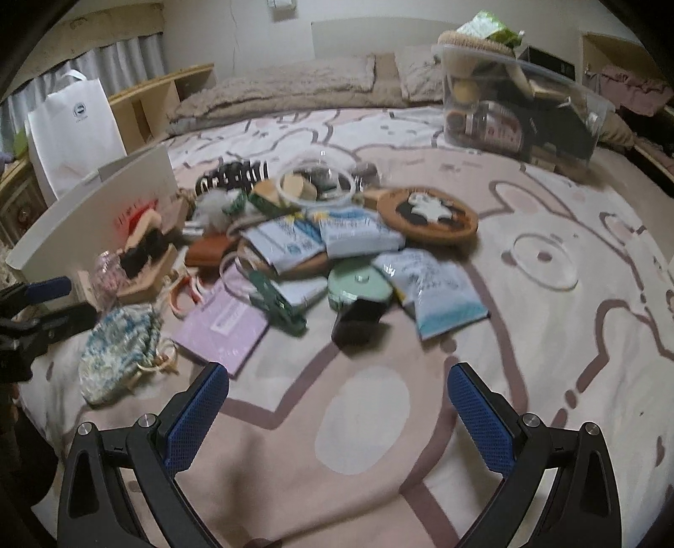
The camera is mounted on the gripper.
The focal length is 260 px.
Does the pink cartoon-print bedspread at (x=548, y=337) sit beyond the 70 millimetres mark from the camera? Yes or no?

yes

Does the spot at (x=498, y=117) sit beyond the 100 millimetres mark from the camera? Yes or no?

yes

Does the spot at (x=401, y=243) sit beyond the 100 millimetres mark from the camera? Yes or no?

yes

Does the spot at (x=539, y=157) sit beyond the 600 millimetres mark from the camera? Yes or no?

no

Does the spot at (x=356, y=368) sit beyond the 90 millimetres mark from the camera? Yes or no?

yes

